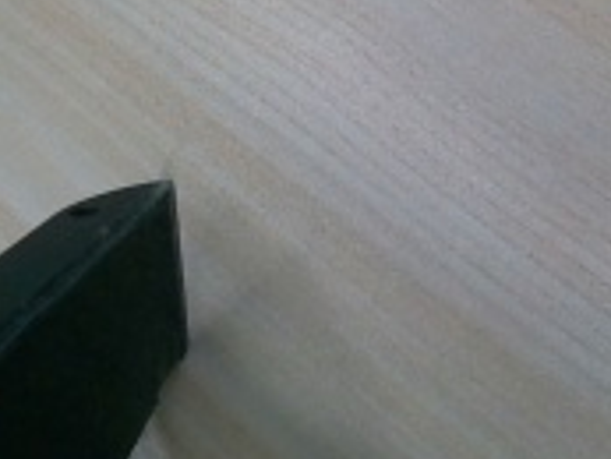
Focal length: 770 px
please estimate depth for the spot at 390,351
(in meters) 0.101 m
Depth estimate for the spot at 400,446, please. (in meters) 0.097 m
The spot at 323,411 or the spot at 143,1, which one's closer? The spot at 323,411
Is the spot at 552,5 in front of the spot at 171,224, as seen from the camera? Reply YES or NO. NO
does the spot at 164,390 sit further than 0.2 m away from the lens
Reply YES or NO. NO
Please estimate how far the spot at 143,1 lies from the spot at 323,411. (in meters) 0.073 m
